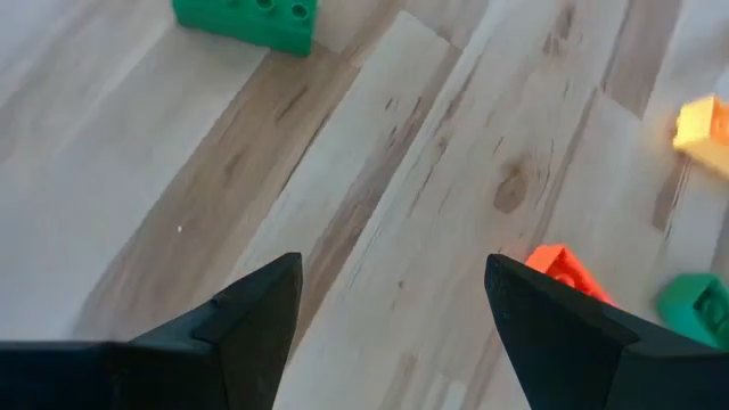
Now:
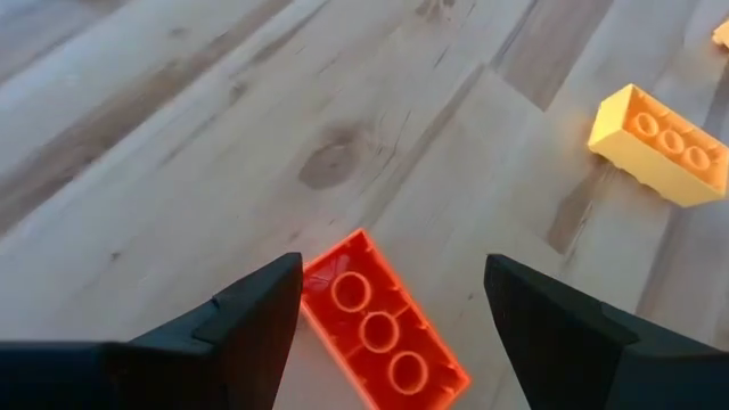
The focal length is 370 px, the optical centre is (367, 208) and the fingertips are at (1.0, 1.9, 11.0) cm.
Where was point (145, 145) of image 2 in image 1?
[395, 200]
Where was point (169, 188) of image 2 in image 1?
[418, 230]
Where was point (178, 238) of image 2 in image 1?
[433, 265]
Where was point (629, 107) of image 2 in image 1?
[713, 117]
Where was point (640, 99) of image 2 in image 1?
[720, 108]
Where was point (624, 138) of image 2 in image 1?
[709, 142]
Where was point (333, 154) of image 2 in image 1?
[511, 184]
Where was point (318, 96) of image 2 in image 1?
[492, 141]
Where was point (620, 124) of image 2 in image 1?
[706, 131]
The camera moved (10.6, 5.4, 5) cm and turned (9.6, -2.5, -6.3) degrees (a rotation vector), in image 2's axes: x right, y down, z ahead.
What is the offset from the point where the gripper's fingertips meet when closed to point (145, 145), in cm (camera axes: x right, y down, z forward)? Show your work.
Match in image 1: (395, 200)
Lens distortion: small
Corrected for the turn = (395, 200) rotated by (-9.6, 2.5, 6.3) degrees = (409, 266)
Disparity in x = 409 - 145 = 264 px
Pixels from centre = 409 - 367 = 42 px
Depth = (focal length * move right - pixels from centre * move ahead) / disparity = (370 * 10.6 - 42 * 5) / 264 = (3922 - 210) / 264 = 3712 / 264 = 14.1 cm
Right of the camera = (x - centre x) * depth / focal length = (145 - 367) * 14.1 / 370 = -8.5 cm
Down from the camera = (y - centre y) * depth / focal length = (145 - 208) * 14.1 / 370 = -2.4 cm
From the fingertips = (right, down, depth) - fingertips = (-8.5, -2.4, 14.1) - (1.0, 1.9, 11.0) = (-9.5, -4.3, 3.1) cm
Between the fingers? no
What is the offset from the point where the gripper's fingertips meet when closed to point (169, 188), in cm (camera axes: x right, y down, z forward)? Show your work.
Match in image 1: (418, 230)
Lens distortion: small
Corrected for the turn = (418, 230) rotated by (-9.6, 2.5, 6.3) degrees = (430, 300)
Disparity in x = 430 - 169 = 261 px
Pixels from centre = 430 - 367 = 63 px
Depth = (focal length * move right - pixels from centre * move ahead) / disparity = (370 * 10.6 - 63 * 5) / 261 = (3922 - 315) / 261 = 3607 / 261 = 13.8 cm
Right of the camera = (x - centre x) * depth / focal length = (169 - 367) * 13.8 / 370 = -7.4 cm
Down from the camera = (y - centre y) * depth / focal length = (188 - 208) * 13.8 / 370 = -0.7 cm
From the fingertips = (right, down, depth) - fingertips = (-7.4, -0.7, 13.8) - (1.0, 1.9, 11.0) = (-8.4, -2.6, 2.8) cm
Between the fingers? no
